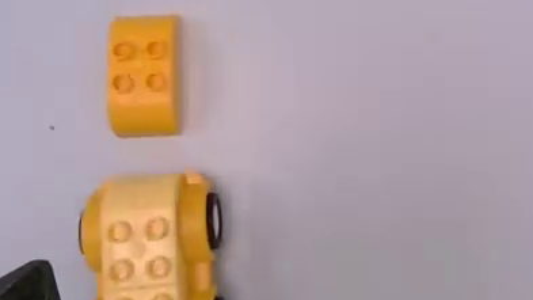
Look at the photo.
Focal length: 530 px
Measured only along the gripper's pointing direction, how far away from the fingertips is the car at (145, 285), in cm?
Approx. 9.1 cm
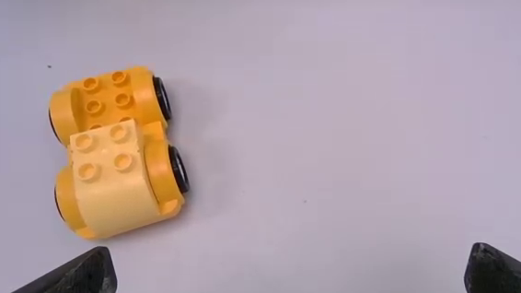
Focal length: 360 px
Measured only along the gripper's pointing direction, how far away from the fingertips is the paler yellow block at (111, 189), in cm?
Approx. 6.9 cm
